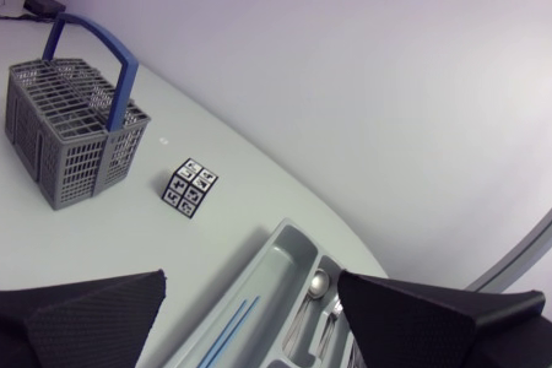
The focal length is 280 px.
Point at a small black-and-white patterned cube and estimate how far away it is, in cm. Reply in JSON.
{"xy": [190, 183], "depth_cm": 41.0}
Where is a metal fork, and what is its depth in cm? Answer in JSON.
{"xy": [330, 323], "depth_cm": 43.5}
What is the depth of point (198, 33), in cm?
69.0
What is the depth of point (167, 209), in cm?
42.8
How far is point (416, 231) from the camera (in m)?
0.73
